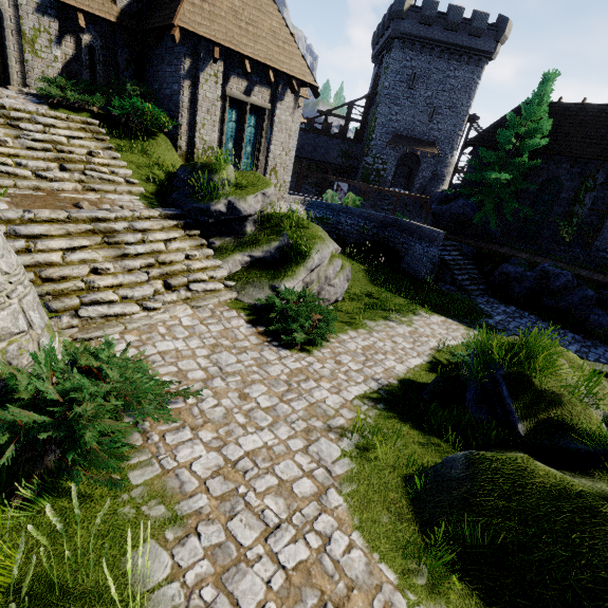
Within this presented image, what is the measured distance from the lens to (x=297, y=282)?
31.5 feet

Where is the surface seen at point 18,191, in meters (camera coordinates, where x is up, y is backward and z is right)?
(2.53, -7.42, -6.45)

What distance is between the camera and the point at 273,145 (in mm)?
15759

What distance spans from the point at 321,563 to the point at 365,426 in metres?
2.43

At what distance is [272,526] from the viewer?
3.87 metres

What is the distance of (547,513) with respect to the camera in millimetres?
4102

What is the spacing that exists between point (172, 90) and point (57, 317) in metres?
10.5

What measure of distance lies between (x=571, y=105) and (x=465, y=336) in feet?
66.8

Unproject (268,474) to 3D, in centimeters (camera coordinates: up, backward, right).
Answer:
(-228, -452, -49)

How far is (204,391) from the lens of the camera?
5.73 metres

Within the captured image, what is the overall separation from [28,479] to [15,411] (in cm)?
85

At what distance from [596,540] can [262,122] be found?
53.7 ft

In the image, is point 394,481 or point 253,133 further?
point 253,133

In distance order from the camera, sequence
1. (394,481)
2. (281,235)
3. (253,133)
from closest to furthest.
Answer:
1. (394,481)
2. (281,235)
3. (253,133)

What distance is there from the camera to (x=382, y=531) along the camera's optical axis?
425 centimetres

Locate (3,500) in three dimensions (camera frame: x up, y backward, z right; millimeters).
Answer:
(-2025, -3375, -3097)

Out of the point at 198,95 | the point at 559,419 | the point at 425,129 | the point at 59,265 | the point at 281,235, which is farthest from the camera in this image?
the point at 425,129

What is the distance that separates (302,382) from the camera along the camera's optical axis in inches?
268

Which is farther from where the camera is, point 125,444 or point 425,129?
point 425,129

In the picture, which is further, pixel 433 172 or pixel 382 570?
pixel 433 172

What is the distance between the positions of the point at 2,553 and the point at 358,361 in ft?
22.2

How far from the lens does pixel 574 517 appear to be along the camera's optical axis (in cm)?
401

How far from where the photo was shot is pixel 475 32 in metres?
33.7
